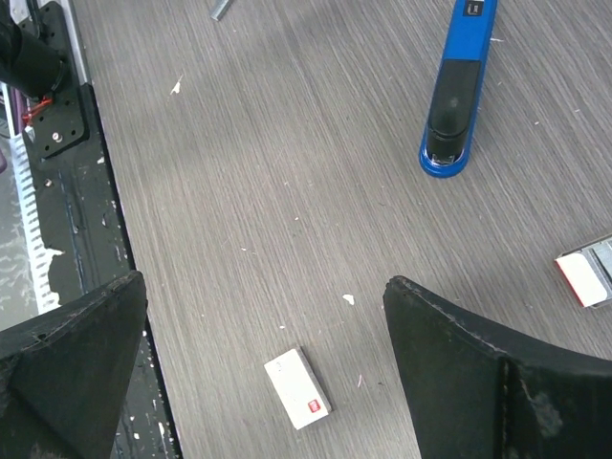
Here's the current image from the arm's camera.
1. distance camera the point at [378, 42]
About 14.7 in from the camera.
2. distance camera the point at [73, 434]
About 3.6 in from the camera.
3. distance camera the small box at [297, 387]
About 12.8 in from the camera.
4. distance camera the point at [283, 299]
About 14.1 in from the camera.
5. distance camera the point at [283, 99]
About 15.3 in from the camera.
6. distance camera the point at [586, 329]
About 11.7 in from the camera.
